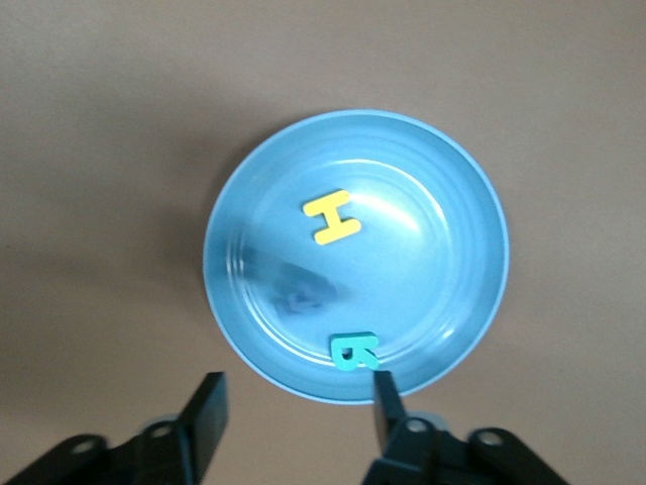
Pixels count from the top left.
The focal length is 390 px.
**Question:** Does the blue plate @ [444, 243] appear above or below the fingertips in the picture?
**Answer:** Above

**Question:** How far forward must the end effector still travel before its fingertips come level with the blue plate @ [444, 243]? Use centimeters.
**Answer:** 11.1 cm

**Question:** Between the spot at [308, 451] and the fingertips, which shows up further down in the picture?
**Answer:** The spot at [308, 451]

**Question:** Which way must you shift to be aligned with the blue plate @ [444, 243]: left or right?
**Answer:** Right

